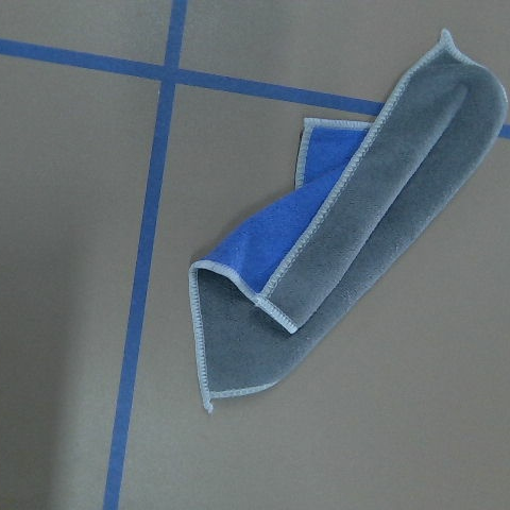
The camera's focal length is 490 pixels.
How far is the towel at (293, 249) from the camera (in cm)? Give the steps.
Physical size ~ 28.9 cm
Edges: (195, 355), (471, 60)
Size in the image = sqrt((471 - 195)**2 + (355 - 60)**2) = 404 px
Depth = focal length * physical size / size in the image = 490 * 28.9 / 404 = 35.1 cm
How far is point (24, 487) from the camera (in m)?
0.329
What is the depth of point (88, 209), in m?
0.332
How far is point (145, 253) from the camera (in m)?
0.336
